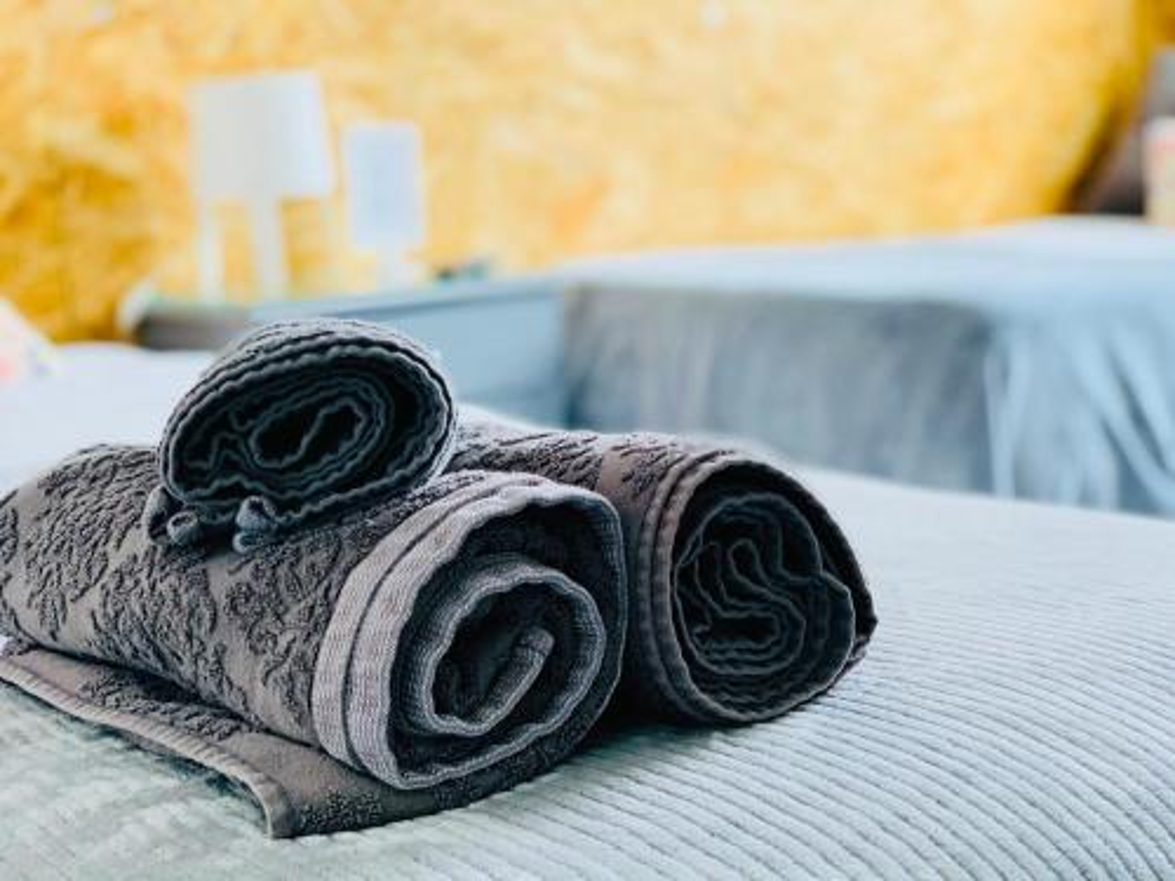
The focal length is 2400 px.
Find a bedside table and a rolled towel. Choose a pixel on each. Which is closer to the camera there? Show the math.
Bedside table: at (440, 318), depth ≈ 252.6 cm
Rolled towel: at (706, 567), depth ≈ 142.1 cm
Depths: 142.1 < 252.6
Closer: rolled towel
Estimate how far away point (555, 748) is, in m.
1.377
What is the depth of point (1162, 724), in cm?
141.3
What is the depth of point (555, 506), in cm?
138.1
